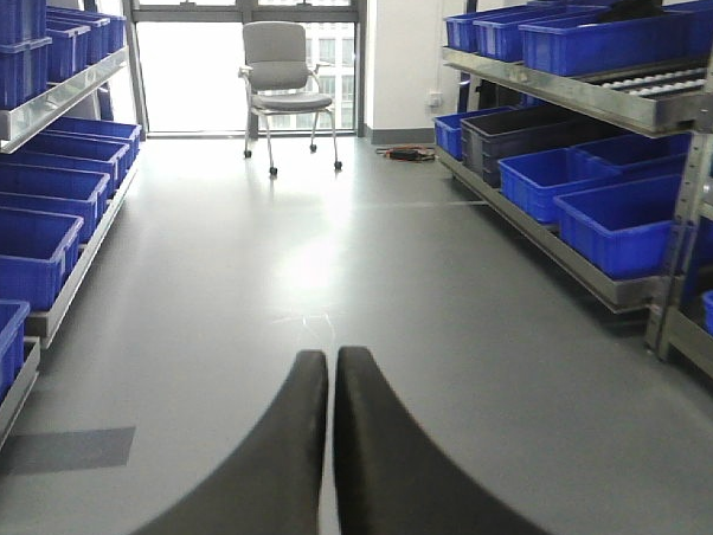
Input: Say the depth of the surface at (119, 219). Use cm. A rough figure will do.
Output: The distance from the camera to the surface at (119, 219) is 287 cm.
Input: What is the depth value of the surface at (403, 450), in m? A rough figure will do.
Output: From the lens, the surface at (403, 450) is about 0.08 m away.
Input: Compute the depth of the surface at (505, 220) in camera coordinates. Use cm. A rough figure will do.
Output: The surface at (505, 220) lies at roughly 287 cm from the camera.
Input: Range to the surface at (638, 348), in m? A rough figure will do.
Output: The surface at (638, 348) sits 1.89 m from the camera.
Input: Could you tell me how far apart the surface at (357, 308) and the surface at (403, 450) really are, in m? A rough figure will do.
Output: The surface at (403, 450) lies at a distance from the surface at (357, 308) of about 2.02 m.
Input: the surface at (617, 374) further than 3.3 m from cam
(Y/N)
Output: N
